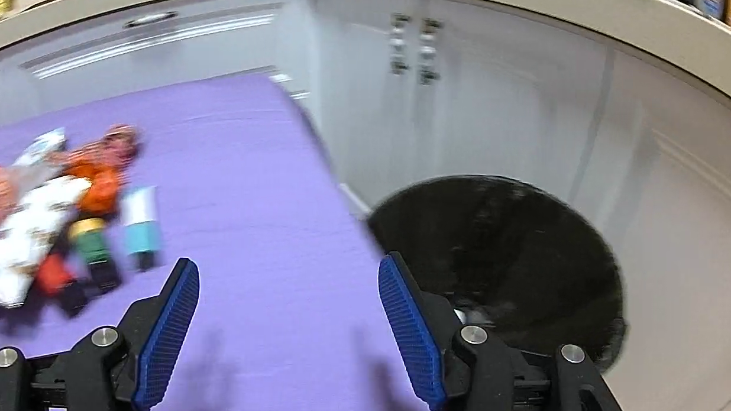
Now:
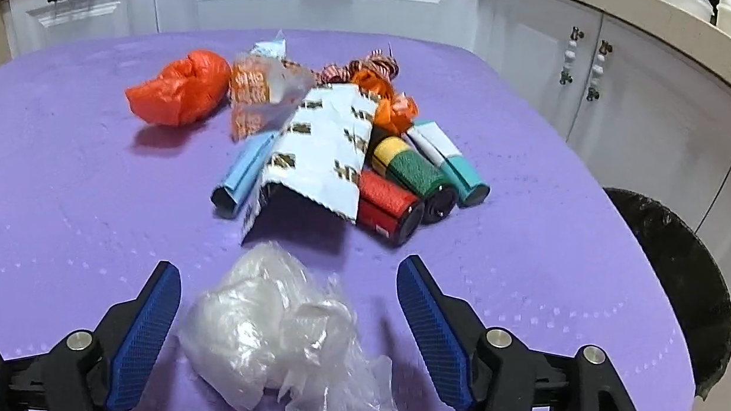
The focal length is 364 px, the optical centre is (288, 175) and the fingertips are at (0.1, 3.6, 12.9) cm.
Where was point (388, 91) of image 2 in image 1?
[97, 171]
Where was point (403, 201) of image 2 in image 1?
[60, 283]
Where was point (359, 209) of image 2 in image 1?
[31, 294]
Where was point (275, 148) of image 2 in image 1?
out of view
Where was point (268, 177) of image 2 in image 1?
out of view
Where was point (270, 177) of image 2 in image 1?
out of view
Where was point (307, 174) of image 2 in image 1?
out of view
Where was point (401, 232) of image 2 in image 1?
[70, 305]
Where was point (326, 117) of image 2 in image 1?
[24, 219]
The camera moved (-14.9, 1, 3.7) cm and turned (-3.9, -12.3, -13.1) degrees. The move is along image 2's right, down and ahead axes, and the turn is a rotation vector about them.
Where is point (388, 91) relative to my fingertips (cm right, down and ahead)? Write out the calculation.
Match in image 1: (97, 171)
Lens distortion: too large to triangulate
Depth ≈ 23.6 cm
Right of the camera ≈ 6.8 cm
Down from the camera ≈ -5.7 cm
From the fingertips = (right, down, depth) - fingertips = (6.8, -5.7, 23.6) - (0.1, 3.6, 12.9) = (6.7, -9.3, 10.7) cm
Between the fingers? no
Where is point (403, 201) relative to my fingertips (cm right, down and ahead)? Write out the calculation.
Match in image 1: (60, 283)
Lens distortion: too large to triangulate
Depth ≈ 15.6 cm
Right of the camera ≈ 5.1 cm
Down from the camera ≈ 1.2 cm
From the fingertips = (right, down, depth) - fingertips = (5.1, 1.2, 15.6) - (0.1, 3.6, 12.9) = (5.0, -2.4, 2.7) cm
Between the fingers? no
